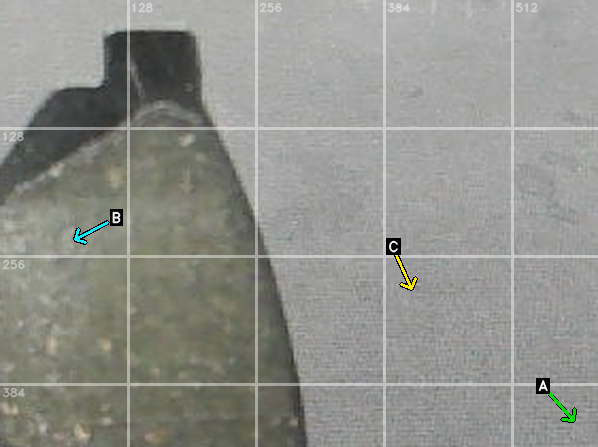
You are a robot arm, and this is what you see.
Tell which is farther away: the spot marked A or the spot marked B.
It's the spot marked A.

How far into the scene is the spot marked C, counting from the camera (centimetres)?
Approximately 47 cm.

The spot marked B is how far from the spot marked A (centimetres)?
I get 34 cm.

